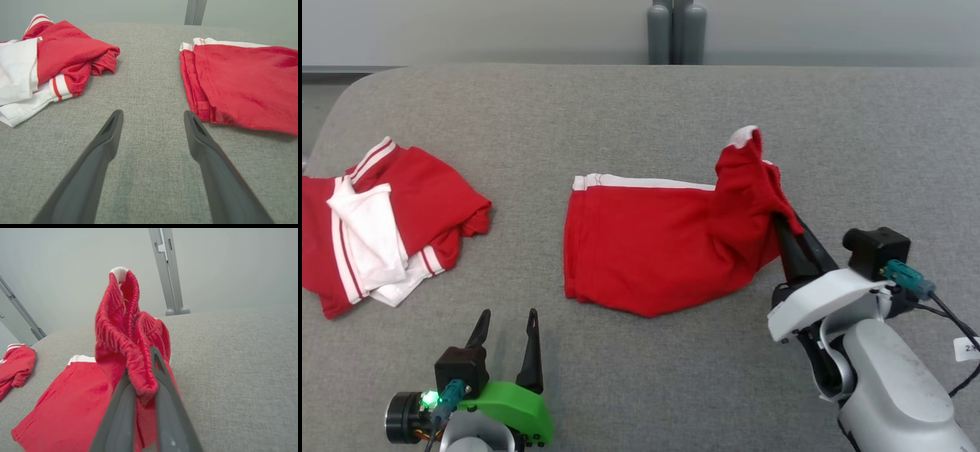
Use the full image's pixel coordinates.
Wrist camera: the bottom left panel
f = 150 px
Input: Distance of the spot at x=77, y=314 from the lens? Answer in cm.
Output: It's 86.2 cm away.
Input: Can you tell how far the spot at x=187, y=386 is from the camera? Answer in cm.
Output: Somewhere near 19.6 cm.
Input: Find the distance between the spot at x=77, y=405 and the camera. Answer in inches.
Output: It's 7.7 in away.
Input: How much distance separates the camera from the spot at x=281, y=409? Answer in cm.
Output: Its depth is about 15.0 cm.
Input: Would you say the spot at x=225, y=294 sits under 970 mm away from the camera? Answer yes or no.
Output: yes
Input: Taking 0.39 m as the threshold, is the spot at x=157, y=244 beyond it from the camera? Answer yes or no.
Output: yes
